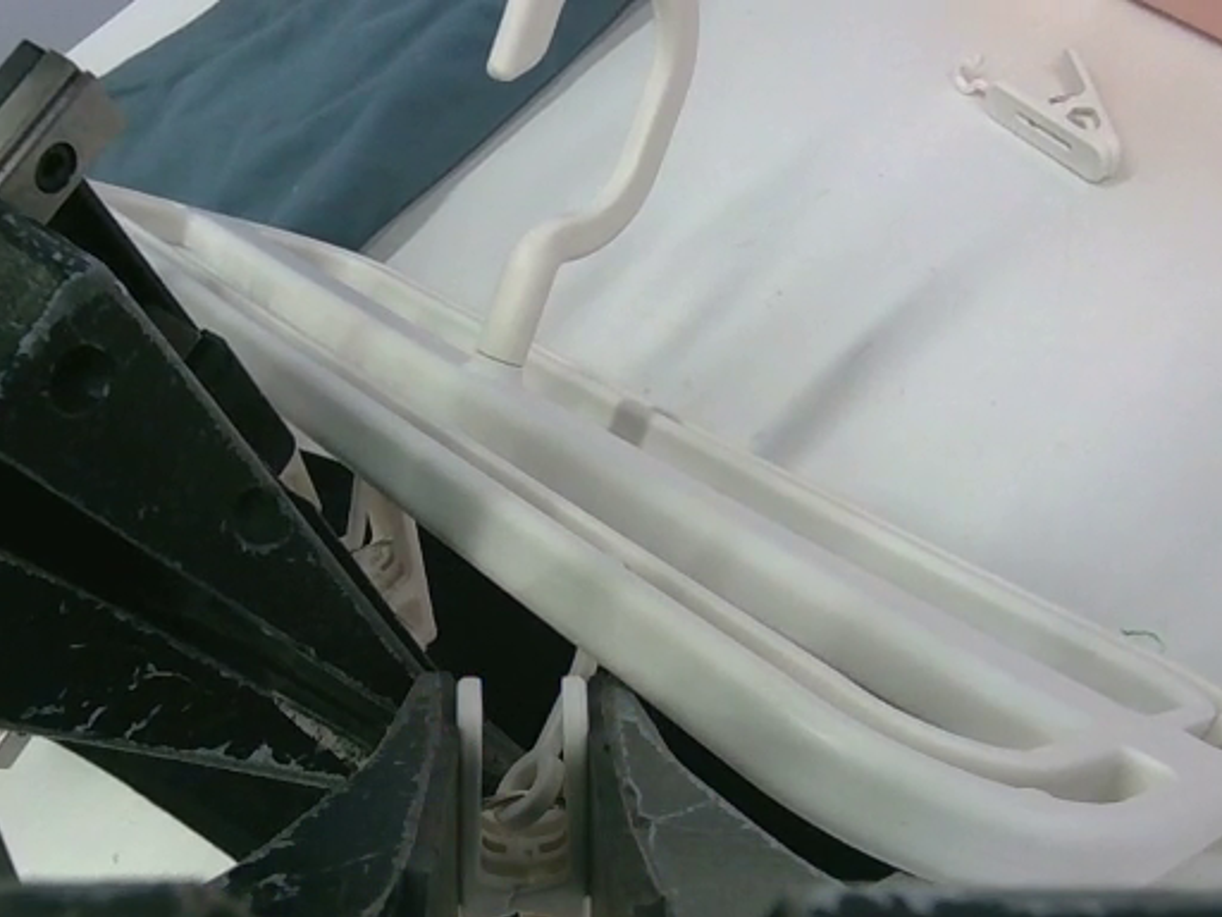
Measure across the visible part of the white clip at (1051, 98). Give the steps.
True span ≈ 3.2 cm
Edge pixels: (1024, 140), (1077, 60)
Span in pixels = sqrt((1077 - 1024)^2 + (140 - 60)^2) = 96 px
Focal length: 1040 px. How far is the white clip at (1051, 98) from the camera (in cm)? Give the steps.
Distance from the camera = focal length * true span / span in pixels = 1040 * 3.2 / 96 = 34.7 cm
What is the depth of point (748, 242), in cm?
37.0
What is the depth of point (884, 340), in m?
0.336
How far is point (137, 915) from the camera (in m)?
0.034
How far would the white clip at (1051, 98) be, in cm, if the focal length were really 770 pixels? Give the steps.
Distance from the camera = focal length * true span / span in pixels = 770 * 3.2 / 96 = 25.7 cm
